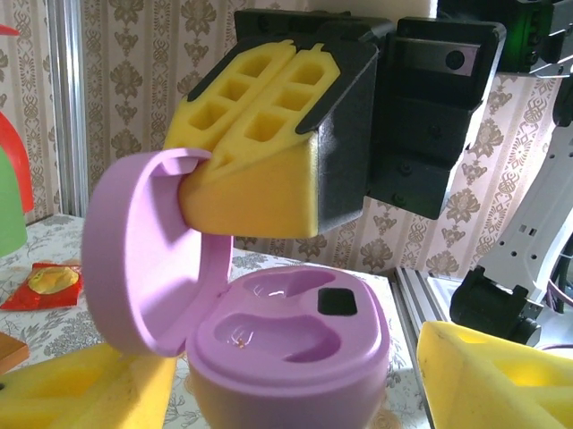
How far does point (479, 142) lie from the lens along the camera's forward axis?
2.124 feet

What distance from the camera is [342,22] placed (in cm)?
11.4

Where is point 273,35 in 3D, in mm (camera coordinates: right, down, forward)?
(-6, -67, 129)

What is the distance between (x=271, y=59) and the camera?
0.363 ft

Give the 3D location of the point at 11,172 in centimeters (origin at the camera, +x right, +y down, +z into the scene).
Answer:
(-20.9, -3.2, 25.9)

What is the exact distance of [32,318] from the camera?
439 millimetres

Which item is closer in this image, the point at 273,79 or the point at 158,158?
the point at 158,158

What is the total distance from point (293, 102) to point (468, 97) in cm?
6.0

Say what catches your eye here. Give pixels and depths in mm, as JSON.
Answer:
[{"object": "red packet", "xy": [49, 282], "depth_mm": 485}]

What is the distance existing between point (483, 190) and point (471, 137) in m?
0.633

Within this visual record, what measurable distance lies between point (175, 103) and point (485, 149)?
1.992ft

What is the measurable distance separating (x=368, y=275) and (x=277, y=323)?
0.655m

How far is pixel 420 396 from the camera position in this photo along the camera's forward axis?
0.416m

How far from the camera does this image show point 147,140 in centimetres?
73.0

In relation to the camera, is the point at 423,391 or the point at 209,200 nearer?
the point at 209,200

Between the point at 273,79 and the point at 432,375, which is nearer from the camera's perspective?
the point at 432,375

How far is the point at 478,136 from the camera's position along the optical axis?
0.644m

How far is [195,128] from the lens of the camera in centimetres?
10.1
